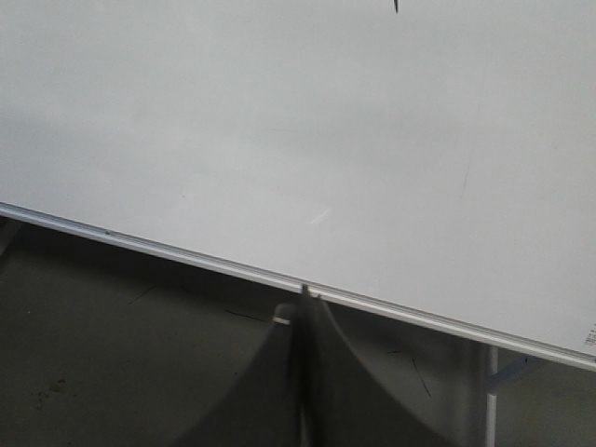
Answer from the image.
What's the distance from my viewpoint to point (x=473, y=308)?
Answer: 454 millimeters
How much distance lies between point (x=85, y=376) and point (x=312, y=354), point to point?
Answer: 1195 millimeters
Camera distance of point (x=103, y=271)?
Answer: 1257 millimeters
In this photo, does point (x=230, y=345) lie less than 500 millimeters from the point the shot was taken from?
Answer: no
